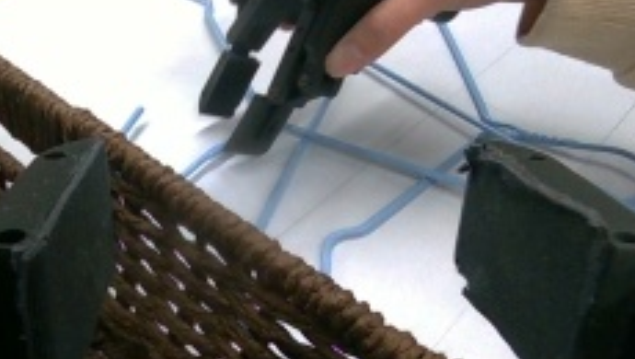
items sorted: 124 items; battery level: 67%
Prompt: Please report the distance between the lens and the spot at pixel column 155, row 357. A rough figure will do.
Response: 0.20 m

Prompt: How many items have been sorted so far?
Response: 124 items

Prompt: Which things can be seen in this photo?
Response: A brown woven basket, blue wire pieces, black gripper jaws, part of a hand and a white surface are in view.

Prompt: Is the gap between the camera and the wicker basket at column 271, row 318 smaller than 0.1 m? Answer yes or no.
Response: no

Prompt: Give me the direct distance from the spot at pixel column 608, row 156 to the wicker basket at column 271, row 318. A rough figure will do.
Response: 0.31 m

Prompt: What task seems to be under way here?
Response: Handling thin blue wire items

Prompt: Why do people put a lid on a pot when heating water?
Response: A lid keeps heat and steam in, so the water boils sooner.

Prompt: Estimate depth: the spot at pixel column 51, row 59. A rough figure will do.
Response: 0.38 m

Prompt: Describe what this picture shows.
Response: A hand holds a black gripper tool over bent blue wires on a white surface, with the edge of a brown woven basket in front and two dark gripper jaws at the sides.

